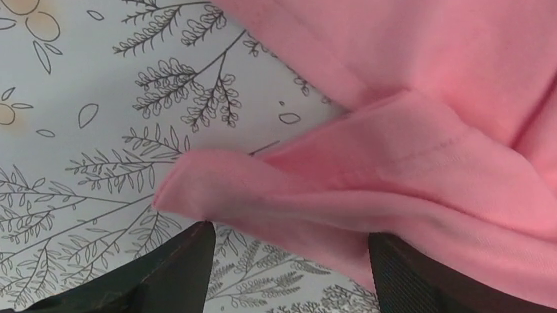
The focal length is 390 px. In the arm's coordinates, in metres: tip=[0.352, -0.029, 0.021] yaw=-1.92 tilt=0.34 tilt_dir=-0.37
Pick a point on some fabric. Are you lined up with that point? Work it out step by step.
Fabric: at (470, 53)
Spot straight below the gripper: (288, 232)
Error right in the image ≈ 0.053 m
Error up in the image ≈ 0.067 m
Image right, in the arm's axes = (cos(yaw), sin(yaw)) = (cos(-1.92), sin(-1.92)) = (-0.342, -0.940)
Image up, in the arm's axes = (-sin(yaw), cos(yaw)) = (0.940, -0.342)
Move = error right × image right + error up × image up = 0.053 × (-0.342, -0.940) + 0.067 × (0.940, -0.342) = (0.045, -0.073) m
New position = tip + move = (0.352, -0.029) + (0.045, -0.073) = (0.397, -0.102) m
Distance to move = √(0.045² + (-0.073)²) = 0.086 m
Lined up (within 0.02 m)? 0.086 ≥ 0.02, so no
